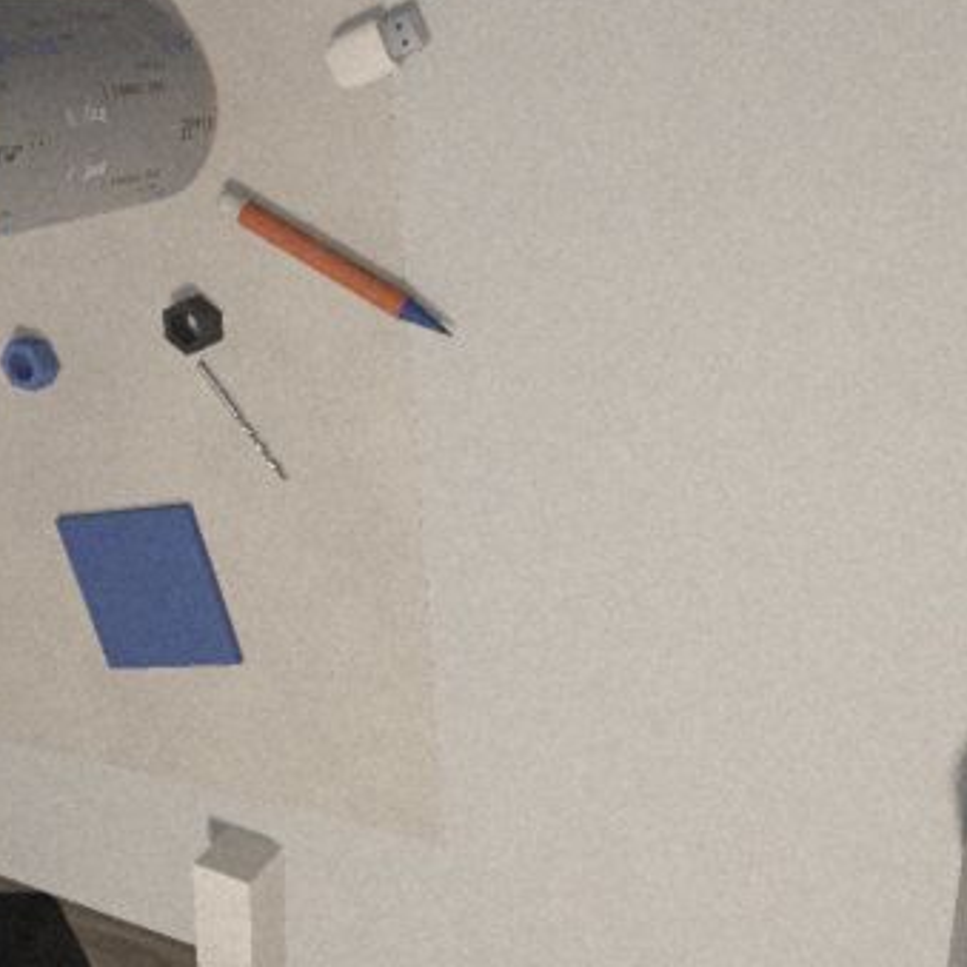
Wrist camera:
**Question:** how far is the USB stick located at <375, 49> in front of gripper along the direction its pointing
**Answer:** 32.7 centimetres

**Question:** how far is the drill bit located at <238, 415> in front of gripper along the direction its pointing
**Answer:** 32.2 centimetres

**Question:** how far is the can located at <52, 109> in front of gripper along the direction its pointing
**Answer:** 28.5 centimetres

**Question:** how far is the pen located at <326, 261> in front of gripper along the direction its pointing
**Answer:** 31.7 centimetres

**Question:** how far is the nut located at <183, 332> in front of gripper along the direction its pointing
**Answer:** 33.5 centimetres

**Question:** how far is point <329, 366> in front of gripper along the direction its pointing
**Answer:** 31.8 centimetres

